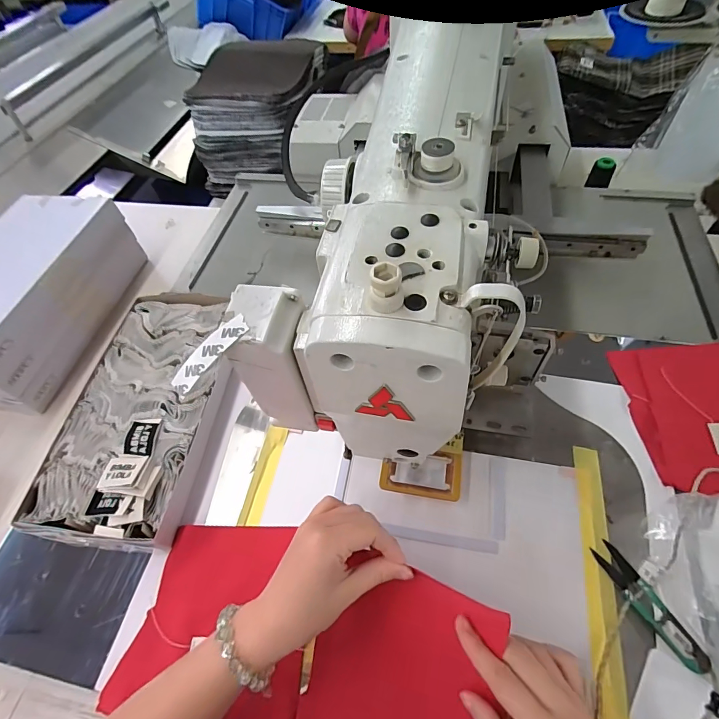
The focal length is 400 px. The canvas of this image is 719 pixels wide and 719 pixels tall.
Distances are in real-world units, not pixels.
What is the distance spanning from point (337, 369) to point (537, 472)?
294mm

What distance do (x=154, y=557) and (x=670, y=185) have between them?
105.3cm

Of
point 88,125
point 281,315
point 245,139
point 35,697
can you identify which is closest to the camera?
point 281,315

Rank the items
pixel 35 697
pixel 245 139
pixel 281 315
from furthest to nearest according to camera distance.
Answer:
1. pixel 245 139
2. pixel 35 697
3. pixel 281 315

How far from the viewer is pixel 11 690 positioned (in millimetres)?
367

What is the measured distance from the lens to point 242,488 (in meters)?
0.437

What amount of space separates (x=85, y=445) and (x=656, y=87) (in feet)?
5.413

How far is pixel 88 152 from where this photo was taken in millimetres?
1169

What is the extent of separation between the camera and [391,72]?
0.418 meters

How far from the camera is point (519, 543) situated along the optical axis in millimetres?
385

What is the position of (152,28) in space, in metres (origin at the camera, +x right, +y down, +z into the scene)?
(-0.777, -1.248, 1.507)

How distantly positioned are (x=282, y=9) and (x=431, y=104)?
1.674 meters

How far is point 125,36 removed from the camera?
4.788 ft

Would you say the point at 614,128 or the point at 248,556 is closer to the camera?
the point at 248,556

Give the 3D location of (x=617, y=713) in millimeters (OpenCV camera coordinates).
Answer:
(202, 277, 313)

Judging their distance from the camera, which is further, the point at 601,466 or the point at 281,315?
the point at 601,466

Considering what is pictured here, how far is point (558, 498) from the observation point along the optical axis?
40.3cm

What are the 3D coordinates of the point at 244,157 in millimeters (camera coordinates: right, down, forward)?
(-256, -448, 887)

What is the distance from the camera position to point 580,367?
485 millimetres

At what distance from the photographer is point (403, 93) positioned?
1.248ft

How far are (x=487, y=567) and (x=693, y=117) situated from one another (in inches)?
33.62

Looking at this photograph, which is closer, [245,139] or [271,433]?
[271,433]

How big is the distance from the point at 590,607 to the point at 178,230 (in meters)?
0.827
